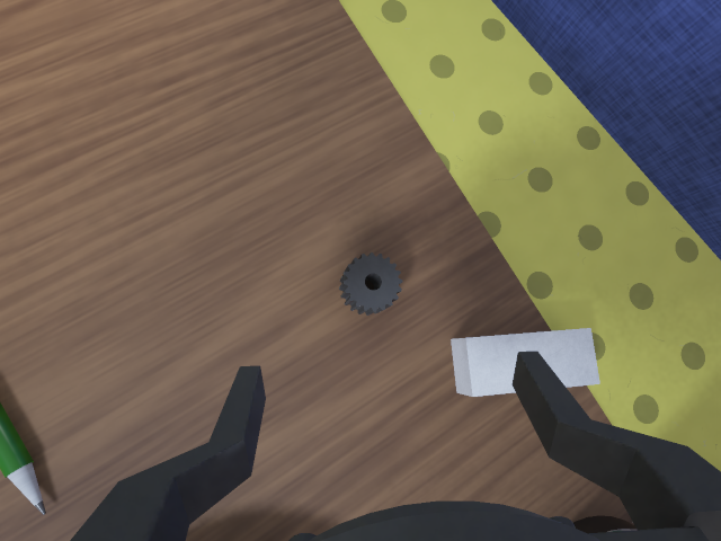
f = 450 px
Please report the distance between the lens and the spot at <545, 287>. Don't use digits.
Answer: twenty-one centimetres
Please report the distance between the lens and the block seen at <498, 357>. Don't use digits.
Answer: eighteen centimetres
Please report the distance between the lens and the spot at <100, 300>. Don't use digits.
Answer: eighteen centimetres
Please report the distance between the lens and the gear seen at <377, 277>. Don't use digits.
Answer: eighteen centimetres
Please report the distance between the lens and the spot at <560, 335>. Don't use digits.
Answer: nineteen centimetres
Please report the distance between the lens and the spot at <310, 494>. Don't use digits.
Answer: eighteen centimetres
